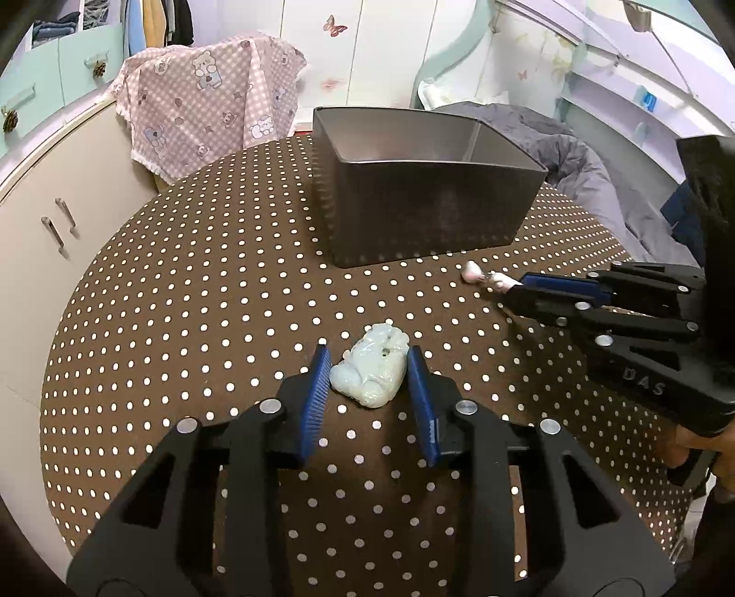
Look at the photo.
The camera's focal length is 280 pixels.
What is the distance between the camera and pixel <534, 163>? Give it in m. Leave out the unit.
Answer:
0.161
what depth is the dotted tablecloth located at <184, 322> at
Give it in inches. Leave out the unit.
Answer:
5.0
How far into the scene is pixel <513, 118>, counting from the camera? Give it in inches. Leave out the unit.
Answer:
44.7
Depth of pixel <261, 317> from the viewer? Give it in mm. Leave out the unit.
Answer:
136
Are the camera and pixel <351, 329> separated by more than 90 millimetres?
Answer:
yes
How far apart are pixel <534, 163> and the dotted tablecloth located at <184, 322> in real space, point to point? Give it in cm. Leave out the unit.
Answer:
24.0
